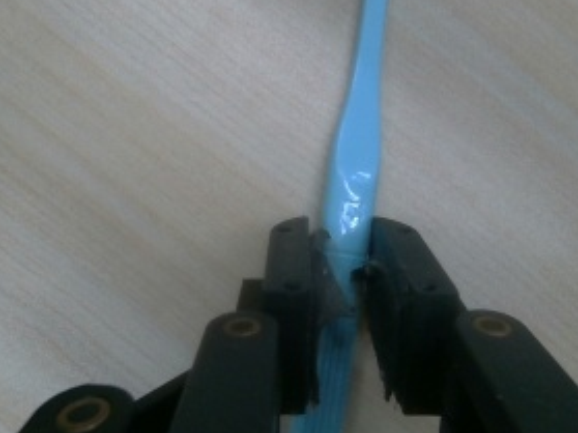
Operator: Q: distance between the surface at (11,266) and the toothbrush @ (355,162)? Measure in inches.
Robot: 3.7 in.
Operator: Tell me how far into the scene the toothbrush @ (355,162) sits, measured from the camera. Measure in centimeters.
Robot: 11.7 cm.
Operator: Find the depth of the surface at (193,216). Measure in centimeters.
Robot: 11.9 cm.
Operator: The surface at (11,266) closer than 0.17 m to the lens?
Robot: Yes.
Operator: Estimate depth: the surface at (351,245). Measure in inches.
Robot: 3.8 in.
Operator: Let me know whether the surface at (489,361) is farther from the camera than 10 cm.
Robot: No.
